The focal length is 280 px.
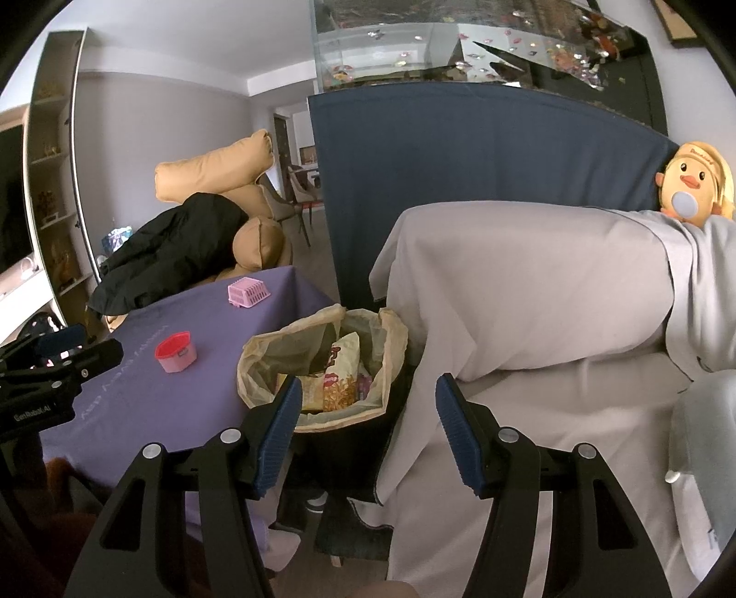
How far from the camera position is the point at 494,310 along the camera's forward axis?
32.9 centimetres

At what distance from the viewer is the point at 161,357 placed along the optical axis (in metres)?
0.324

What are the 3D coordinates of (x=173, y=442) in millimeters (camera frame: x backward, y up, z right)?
(-227, -143, -210)

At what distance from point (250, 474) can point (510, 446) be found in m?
0.075

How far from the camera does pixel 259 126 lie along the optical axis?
391.8cm

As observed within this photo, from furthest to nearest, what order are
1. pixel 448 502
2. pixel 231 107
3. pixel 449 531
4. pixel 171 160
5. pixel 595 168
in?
pixel 231 107 > pixel 171 160 > pixel 595 168 > pixel 448 502 > pixel 449 531

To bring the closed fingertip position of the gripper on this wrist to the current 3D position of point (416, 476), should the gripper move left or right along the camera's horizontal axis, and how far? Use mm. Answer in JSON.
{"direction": "right", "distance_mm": 49}

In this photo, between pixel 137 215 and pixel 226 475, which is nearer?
pixel 226 475

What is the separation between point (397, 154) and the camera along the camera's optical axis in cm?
49.8

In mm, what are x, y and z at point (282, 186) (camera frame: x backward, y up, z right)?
(-3590, 1725, -1214)

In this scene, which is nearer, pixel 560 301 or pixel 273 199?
pixel 560 301

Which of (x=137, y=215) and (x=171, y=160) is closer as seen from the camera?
(x=137, y=215)

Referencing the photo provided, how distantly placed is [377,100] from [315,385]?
523 millimetres

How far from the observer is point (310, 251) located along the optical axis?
2807 millimetres

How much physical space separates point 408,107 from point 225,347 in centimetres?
53.6

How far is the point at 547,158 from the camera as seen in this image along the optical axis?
0.452 meters

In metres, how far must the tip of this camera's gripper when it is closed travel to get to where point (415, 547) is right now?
0.208

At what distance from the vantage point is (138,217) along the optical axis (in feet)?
6.103

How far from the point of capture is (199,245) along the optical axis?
31.83 inches

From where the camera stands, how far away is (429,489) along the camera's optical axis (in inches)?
9.78

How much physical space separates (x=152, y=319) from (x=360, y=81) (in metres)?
0.744

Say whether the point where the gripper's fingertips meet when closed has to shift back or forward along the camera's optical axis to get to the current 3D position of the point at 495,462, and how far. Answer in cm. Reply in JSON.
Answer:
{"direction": "back", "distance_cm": 6.0}

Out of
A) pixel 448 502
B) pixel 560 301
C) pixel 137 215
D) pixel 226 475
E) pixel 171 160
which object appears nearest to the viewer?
pixel 226 475

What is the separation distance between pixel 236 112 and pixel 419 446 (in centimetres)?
478.8

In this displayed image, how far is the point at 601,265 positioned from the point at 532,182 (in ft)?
0.941

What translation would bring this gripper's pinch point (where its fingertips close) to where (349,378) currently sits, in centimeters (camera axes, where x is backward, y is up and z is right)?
(-23.7, -5.5, -2.7)

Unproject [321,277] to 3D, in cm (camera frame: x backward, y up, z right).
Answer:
(-217.6, 25.0, -37.3)
